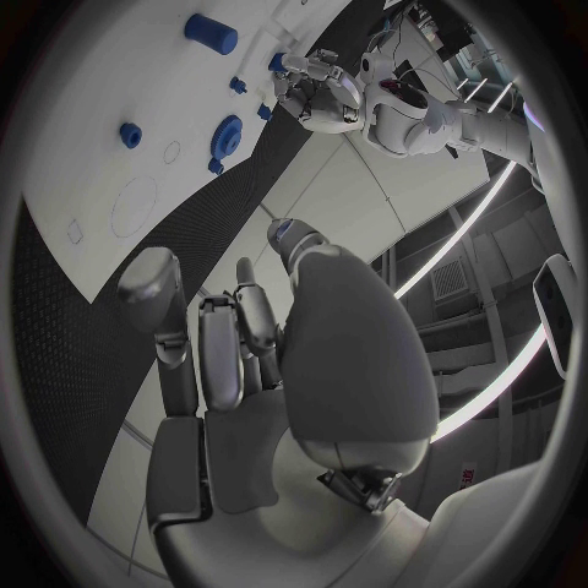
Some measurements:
measured depth of point x=197, y=219 (centimeters): 34
distance from camera to point x=428, y=185 (centimeters): 101
sensor-to-point x=332, y=194 distance (centimeters): 128
measured distance point x=328, y=179 to point x=332, y=194 (centimeters): 11
point x=314, y=163 z distance from camera (centimeters): 119
